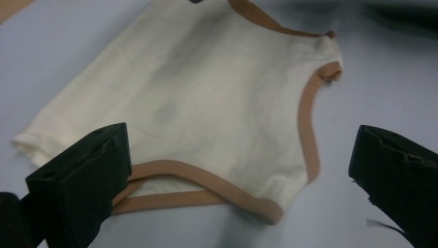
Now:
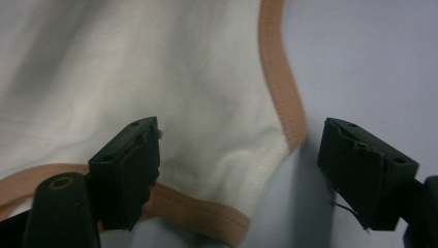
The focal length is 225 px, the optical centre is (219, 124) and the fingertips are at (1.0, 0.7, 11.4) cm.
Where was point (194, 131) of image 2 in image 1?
[257, 158]
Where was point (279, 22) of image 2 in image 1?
[311, 109]
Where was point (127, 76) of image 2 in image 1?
[219, 120]
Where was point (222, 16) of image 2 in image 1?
[279, 99]
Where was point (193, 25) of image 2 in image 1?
[262, 100]
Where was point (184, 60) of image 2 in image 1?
[254, 118]
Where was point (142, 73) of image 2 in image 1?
[228, 120]
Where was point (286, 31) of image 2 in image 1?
[314, 114]
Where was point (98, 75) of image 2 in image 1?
[201, 116]
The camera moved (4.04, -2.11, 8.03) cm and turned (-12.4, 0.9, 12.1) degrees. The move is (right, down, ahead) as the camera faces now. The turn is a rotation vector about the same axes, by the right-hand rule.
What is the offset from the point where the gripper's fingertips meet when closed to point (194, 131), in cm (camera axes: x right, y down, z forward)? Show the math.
In image 1: (257, 158)
Lens distortion: small
Without the rotation = (257, 158) rotated by (12.4, -0.9, -12.1) degrees = (254, 101)
Shift in x = 254 − 194 = 60 px
Pixels from centre = 254 − 219 = 35 px
Depth = (focal length × move right − pixels from centre × move ahead) ÷ shift = (225 × 4.04 − 35 × 8.03) ÷ 60 = (909 − 281.05) ÷ 60 = 627.95 ÷ 60 = 10.5 cm
Right of the camera = (x − centre x) × depth ÷ focal length = (194 − 219) × 10.5 ÷ 225 = -1.2 cm
Down from the camera = (y − centre y) × depth ÷ focal length = (131 − 124) × 10.5 ÷ 225 = 0.3 cm
Offset = (right, down, depth) − fingertips = (-1.2, 0.3, 10.5) − (1.0, 0.7, 11.4) = (-2.2, -0.4, -0.9) cm
Would the fingertips close on that exact spot? maybe
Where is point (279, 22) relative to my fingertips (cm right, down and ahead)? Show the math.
In image 1: (311, 109)
Lens distortion: small, but the point shifts too little to triangulate reliably
Depth by eye ≈ 12.3 cm
Right of the camera = (x − centre x) × depth ÷ focal length = (279 − 219) × 12.3 ÷ 225 = 3.3 cm
Down from the camera = (y − centre y) × depth ÷ focal length = (22 − 124) × 12.3 ÷ 225 = -5.6 cm
Offset = (right, down, depth) − fingertips = (3.3, -5.6, 12.3) − (1.0, 0.7, 11.4) = (2.3, -6.3, 0.9) cm
Would the fingertips close on that exact spot? no
